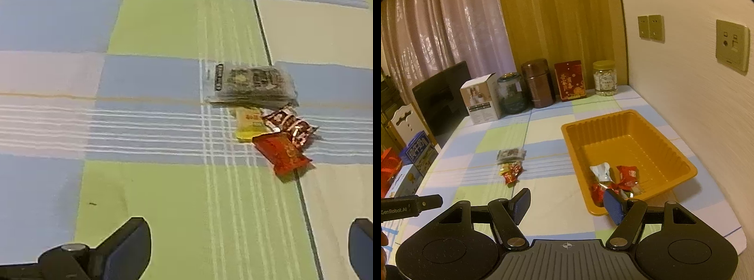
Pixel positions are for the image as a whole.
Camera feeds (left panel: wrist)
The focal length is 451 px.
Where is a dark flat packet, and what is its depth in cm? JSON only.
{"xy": [254, 84], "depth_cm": 42.6}
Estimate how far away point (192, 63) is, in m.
0.468
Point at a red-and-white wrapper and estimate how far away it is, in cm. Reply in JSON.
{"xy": [294, 128], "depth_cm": 40.0}
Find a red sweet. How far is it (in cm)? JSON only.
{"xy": [283, 155], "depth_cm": 37.5}
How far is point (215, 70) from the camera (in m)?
0.462
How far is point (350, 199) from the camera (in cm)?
36.4
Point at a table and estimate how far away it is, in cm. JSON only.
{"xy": [23, 26], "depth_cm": 47.1}
